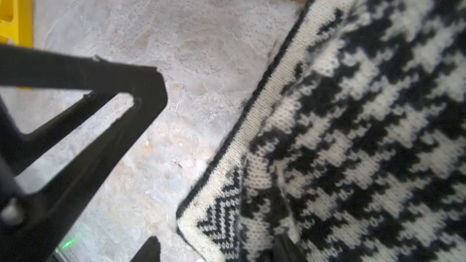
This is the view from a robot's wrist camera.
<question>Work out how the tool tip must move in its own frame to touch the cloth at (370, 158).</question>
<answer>76 millimetres right, then 24 millimetres up, then 25 millimetres forward</answer>
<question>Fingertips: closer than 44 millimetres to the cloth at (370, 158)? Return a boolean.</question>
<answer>False</answer>
